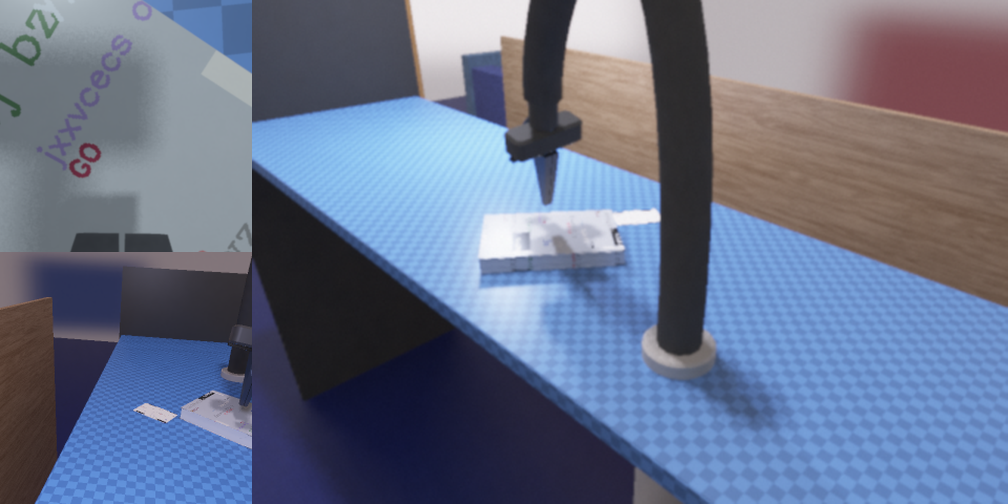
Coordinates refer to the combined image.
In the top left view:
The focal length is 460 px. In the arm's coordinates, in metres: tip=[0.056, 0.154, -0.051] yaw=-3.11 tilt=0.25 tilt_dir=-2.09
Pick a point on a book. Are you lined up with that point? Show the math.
Book: at (90, 143)
Spot straight below the gripper: (103, 180)
Error right in the image ≈ -0.004 m
Error up in the image ≈ 0.010 m
Image right, in the arm's axes = (cos(yaw), sin(yaw)) = (cos(-3.11), sin(-3.11)) = (-1.000, -0.032)
Image up, in the arm's axes = (-sin(yaw), cos(yaw)) = (0.032, -1.000)
Move = error right · image right + error up · image up = -0.004 · (-1.000, -0.032) + 0.010 · (0.032, -1.000) = (0.004, -0.010) m
New position = tip + move = (0.056, 0.154) + (0.004, -0.010) = (0.060, 0.144) m
Length of the move = √(0.004² + (-0.010)²) = 0.011 m
Lined up (within 0.02 m)? 0.011 < 0.02, so yes
